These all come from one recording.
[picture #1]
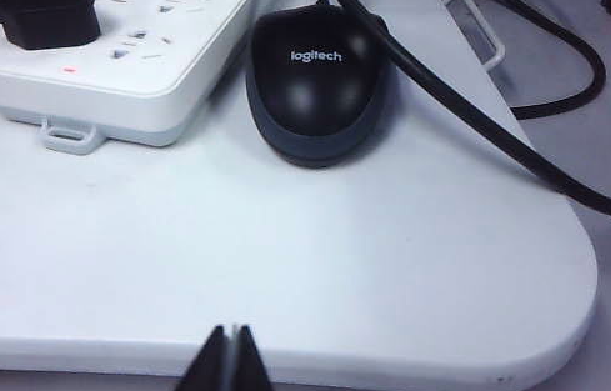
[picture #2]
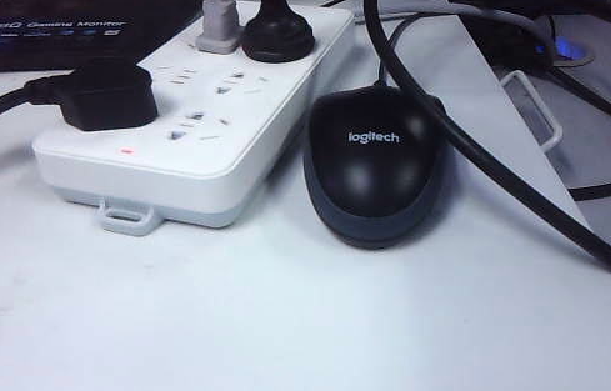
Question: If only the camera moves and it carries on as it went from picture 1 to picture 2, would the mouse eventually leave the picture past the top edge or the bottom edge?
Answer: the bottom edge

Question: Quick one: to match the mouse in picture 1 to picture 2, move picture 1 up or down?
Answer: down

